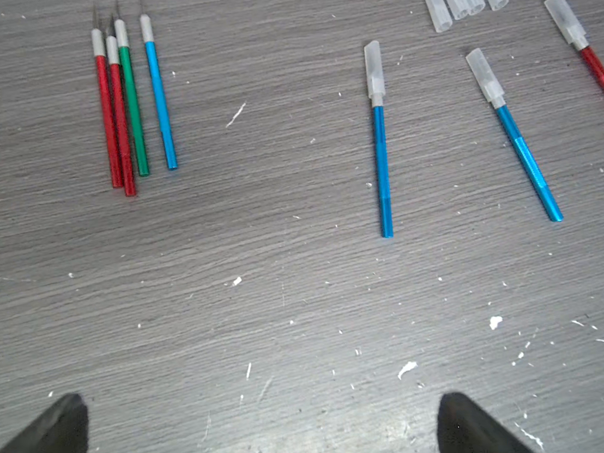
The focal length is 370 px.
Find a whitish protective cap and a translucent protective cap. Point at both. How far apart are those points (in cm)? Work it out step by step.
Whitish protective cap: at (557, 3), depth ≈ 30.4 cm
Translucent protective cap: at (477, 60), depth ≈ 29.3 cm
Difference across the image ≈ 8.8 cm
Depth difference = 30.4 − 29.3 = 1.1 cm
Total distance = √(difference across the image² + depth difference²) = √(8.8² + 1.1²) = 8.9 cm
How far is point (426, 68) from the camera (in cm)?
29.8
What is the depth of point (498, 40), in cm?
30.7
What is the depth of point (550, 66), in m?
0.307
